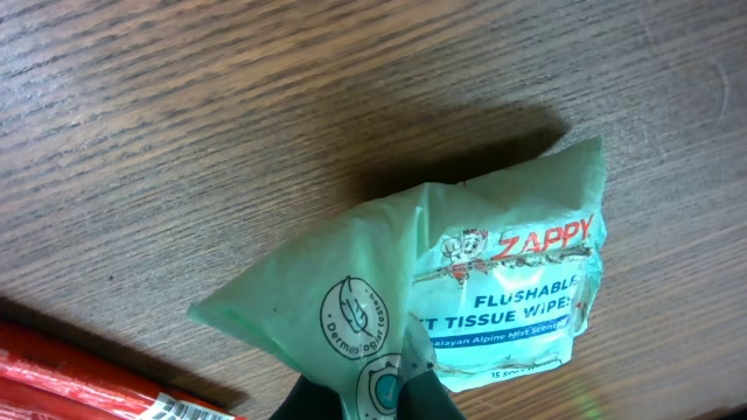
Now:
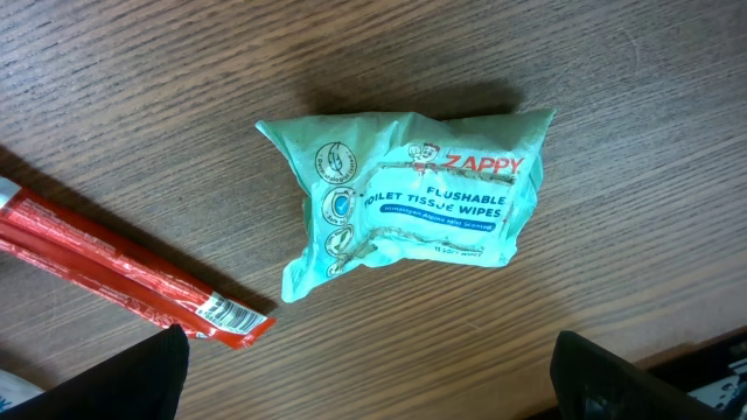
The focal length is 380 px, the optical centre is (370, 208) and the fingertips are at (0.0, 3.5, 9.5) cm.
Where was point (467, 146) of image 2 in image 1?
[524, 219]
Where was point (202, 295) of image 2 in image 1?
[143, 400]
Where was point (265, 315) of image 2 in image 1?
[232, 414]
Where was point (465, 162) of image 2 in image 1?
[524, 244]
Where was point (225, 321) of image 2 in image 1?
out of view
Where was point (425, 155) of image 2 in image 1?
[467, 249]
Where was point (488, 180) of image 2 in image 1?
[558, 260]
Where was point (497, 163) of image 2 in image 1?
[566, 232]
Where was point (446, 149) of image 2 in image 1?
[497, 232]
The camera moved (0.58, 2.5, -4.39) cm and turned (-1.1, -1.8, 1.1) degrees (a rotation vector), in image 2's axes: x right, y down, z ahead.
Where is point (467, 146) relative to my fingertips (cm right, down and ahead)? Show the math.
In image 1: (524, 219)
Lens distortion: small
With the camera's turn undone = (524, 219) rotated by (1.1, 1.8, -1.1) degrees = (538, 209)
Shift in x = 538 − 467 = 71 px
Pixels from centre = 538 − 370 = 168 px
Depth = (focal length × move right − pixels from centre × move ahead) ÷ shift = (380 × 0.58 − 168 × (-4.39)) ÷ 71 = (220.4 − (-737.52)) ÷ 71 = 957.92 ÷ 71 = 13.5 cm
Right of the camera = (x − centre x) × depth ÷ focal length = (467 − 370) × 13.5 ÷ 380 = 3.4 cm
Down from the camera = (y − centre y) × depth ÷ focal length = (146 − 208) × 13.5 ÷ 380 = -2.2 cm
From the fingertips = (right, down, depth) − fingertips = (3.4, -2.2, 13.5) − (0.0, 3.5, 9.5) = (3.4, -5.7, 4.0) cm
Between the fingers? no
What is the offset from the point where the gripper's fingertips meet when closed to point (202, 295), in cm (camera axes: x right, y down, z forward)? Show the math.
In image 1: (143, 400)
Lens distortion: small
With the camera's turn undone = (143, 400) rotated by (1.1, 1.8, -1.1) degrees = (164, 392)
Shift in y = 392 − 295 = 97 px
Pixels from centre = 392 − 208 = 184 px
Depth = (focal length × move down − pixels from centre × move ahead) ÷ shift = (380 × 2.5 − 184 × (-4.39)) ÷ 97 = (950 − (-807.76)) ÷ 97 = 1757.76 ÷ 97 = 18.1 cm
Right of the camera = (x − centre x) × depth ÷ focal length = (202 − 370) × 18.1 ÷ 380 = -8.0 cm
Down from the camera = (y − centre y) × depth ÷ focal length = (295 − 208) × 18.1 ÷ 380 = 4.1 cm
From the fingertips = (right, down, depth) − fingertips = (-8.0, 4.1, 18.1) − (0.0, 3.5, 9.5) = (-8.0, 0.6, 8.6) cm
Between the fingers? no
